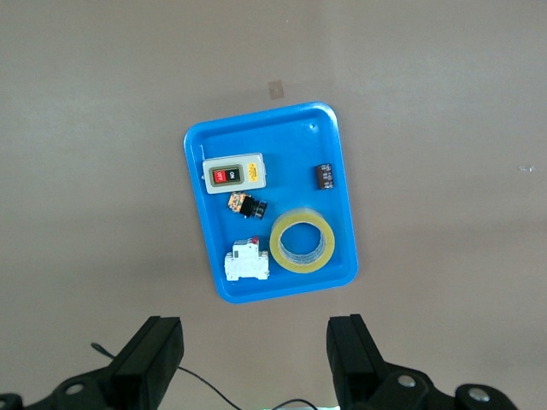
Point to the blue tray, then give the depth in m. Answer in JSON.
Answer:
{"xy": [220, 229], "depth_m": 0.617}

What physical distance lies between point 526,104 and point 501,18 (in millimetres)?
152

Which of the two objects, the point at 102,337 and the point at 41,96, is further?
the point at 102,337

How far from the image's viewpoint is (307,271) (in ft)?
1.929

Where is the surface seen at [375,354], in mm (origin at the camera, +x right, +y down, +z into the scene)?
(45, 66, 149)

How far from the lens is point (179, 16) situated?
0.550 metres

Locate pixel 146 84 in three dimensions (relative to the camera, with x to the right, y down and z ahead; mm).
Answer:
(-224, -214, 570)

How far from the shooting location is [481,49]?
1.842 ft

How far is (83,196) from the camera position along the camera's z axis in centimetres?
60.7

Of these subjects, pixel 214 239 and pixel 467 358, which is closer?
pixel 214 239

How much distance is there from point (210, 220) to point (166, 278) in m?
0.156

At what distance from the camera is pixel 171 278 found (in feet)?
2.095

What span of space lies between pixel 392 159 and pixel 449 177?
0.365 ft

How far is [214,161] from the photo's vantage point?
0.543 m

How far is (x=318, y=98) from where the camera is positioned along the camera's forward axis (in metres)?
0.576

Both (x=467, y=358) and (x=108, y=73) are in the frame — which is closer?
(x=108, y=73)

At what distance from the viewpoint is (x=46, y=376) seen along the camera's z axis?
26.68 inches

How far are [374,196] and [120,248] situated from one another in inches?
19.24
